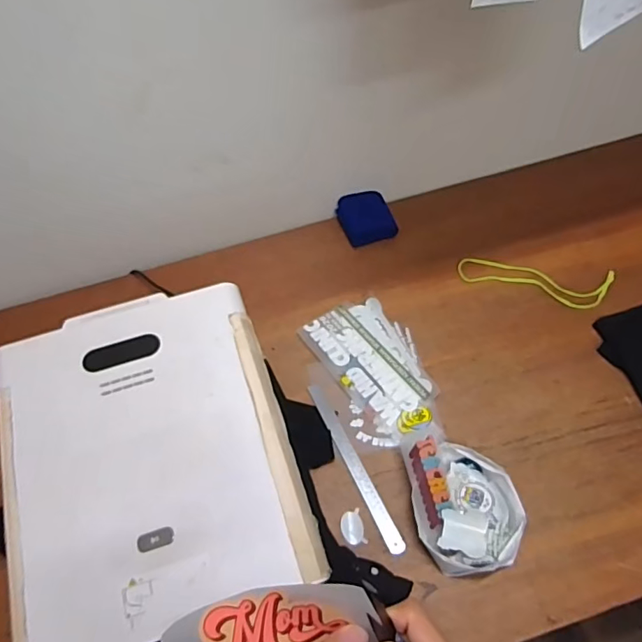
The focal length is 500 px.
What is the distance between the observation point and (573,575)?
0.737m

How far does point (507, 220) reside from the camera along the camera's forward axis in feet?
3.784

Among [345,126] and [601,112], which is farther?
[601,112]

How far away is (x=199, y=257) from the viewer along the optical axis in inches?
45.15

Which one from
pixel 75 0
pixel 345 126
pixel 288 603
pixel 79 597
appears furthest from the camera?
pixel 345 126

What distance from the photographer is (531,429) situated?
0.867 metres

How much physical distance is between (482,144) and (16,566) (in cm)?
121.0

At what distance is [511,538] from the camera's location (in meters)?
0.744

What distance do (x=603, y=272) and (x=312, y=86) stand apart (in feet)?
2.265

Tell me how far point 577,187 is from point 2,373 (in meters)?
1.283

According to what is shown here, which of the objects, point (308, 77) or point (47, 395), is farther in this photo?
point (308, 77)

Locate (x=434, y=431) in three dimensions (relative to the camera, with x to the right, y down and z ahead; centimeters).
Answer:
(20.1, 19.9, 86.7)

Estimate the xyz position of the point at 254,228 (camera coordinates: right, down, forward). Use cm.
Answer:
(-14.8, -19.7, 114.5)

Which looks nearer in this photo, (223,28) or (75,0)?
(75,0)

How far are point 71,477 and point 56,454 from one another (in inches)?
1.70

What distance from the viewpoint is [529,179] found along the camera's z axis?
125.9cm

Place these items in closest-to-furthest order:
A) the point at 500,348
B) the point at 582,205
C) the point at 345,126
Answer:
the point at 500,348 → the point at 345,126 → the point at 582,205

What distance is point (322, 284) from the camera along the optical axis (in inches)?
42.49

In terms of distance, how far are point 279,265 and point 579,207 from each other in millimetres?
711

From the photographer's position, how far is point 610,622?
1343 mm

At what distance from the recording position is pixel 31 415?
28.26 inches

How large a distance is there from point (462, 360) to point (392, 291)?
0.220m

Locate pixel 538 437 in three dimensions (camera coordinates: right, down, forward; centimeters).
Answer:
(38.3, 20.9, 86.0)
